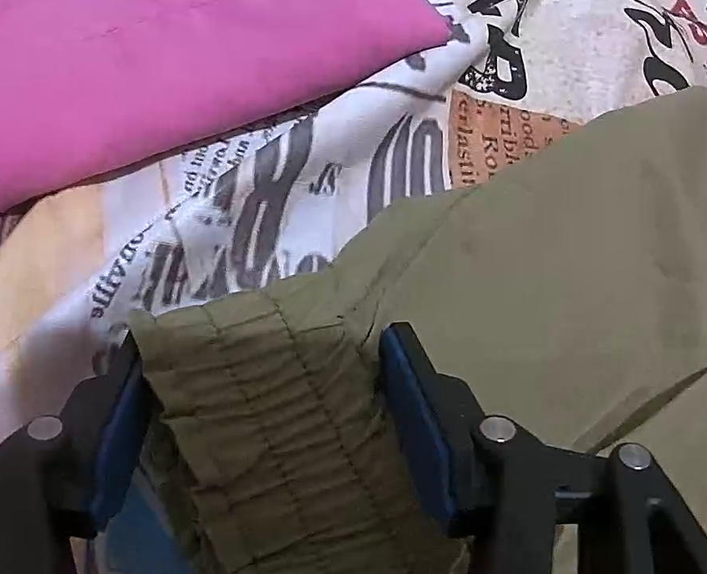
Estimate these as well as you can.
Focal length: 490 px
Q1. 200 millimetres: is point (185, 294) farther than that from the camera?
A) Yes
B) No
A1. B

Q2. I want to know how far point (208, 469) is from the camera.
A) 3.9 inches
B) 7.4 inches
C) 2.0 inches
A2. A

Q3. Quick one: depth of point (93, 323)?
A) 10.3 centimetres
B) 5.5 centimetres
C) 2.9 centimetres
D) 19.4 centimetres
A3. A

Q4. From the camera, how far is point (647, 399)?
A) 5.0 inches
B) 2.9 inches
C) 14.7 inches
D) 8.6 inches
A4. A

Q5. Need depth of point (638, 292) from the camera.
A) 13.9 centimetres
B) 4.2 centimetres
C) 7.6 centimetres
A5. A

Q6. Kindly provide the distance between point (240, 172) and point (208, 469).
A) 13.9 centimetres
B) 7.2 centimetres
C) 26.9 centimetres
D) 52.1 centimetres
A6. B

